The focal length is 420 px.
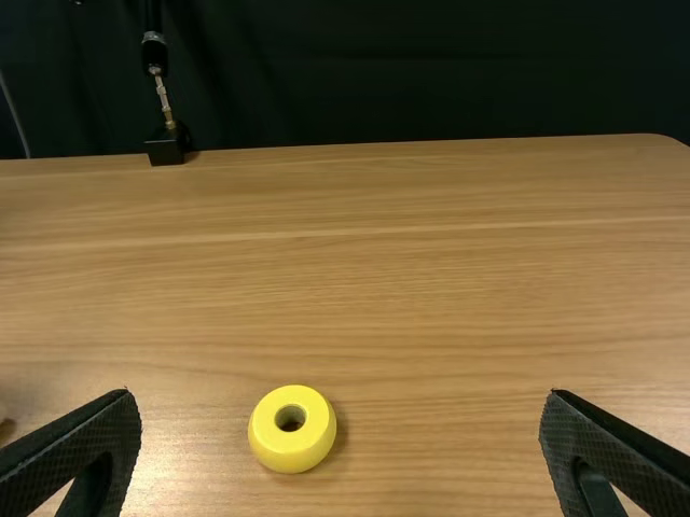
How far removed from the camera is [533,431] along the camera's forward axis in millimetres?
240

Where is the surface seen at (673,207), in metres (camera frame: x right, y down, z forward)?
(0.351, -0.056, 0.433)

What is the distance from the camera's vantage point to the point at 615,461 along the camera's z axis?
0.226ft

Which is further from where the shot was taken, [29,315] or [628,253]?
[628,253]

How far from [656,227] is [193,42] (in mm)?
661

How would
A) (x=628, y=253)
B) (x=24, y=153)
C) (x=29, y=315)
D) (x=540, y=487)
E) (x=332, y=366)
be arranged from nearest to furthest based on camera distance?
(x=540, y=487), (x=332, y=366), (x=29, y=315), (x=628, y=253), (x=24, y=153)

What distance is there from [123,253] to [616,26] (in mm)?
718

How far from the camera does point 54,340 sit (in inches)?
12.33

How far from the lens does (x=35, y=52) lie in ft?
2.109

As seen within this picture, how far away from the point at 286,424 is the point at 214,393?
0.061 meters

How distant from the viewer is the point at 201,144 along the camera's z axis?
28.87 inches

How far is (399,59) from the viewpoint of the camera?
0.638 metres

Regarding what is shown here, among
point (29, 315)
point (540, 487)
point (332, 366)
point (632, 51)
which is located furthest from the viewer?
point (632, 51)

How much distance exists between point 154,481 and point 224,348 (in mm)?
97

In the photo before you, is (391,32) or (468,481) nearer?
(468,481)

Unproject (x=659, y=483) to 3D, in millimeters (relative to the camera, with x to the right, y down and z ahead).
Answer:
(46, 32, 60)

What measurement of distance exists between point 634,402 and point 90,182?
605 millimetres

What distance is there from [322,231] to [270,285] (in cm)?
9.4

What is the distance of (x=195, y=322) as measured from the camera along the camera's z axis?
1.061 feet

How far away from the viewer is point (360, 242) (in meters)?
0.402

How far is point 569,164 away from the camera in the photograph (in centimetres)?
52.5

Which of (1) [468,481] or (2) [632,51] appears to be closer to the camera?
(1) [468,481]

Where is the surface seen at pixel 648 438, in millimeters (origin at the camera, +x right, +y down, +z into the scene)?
(51, 29, 67)
